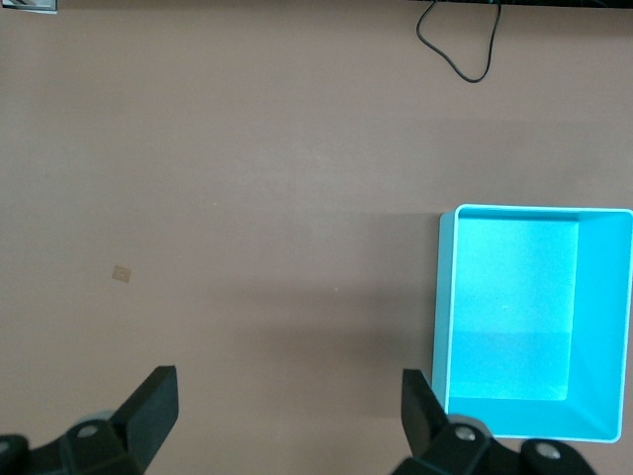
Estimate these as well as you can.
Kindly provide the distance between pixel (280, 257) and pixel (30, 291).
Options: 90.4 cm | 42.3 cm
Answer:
42.3 cm
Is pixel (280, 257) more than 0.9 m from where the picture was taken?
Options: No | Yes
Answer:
No
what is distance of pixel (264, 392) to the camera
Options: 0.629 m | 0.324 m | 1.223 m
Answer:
0.629 m
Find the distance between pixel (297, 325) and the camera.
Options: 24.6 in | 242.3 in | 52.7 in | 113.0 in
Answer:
24.6 in
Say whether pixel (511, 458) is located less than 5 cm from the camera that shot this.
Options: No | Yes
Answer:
No
